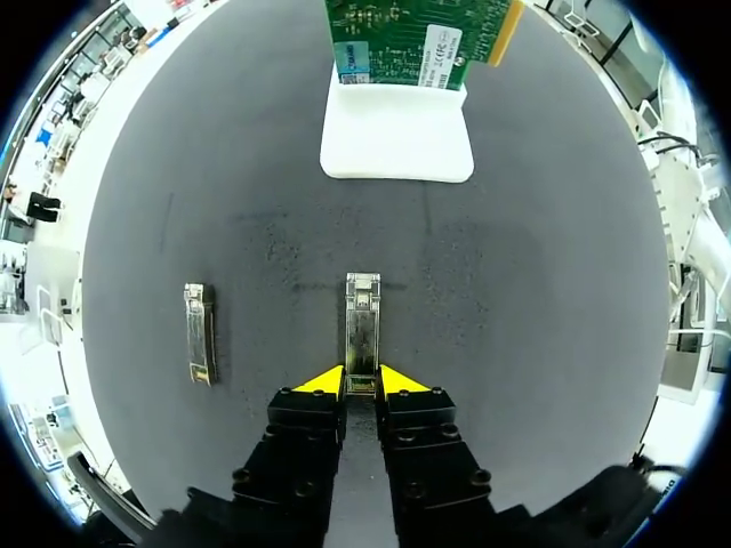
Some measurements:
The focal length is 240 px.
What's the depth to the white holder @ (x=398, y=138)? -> Roughly 111 mm.
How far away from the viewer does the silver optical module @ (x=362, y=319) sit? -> That's 106 mm.
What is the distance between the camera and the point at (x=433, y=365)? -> It's about 106 mm away.
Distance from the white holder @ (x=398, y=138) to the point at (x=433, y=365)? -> It comes to 116 mm.
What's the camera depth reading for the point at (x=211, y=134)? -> Maybe 122 mm.
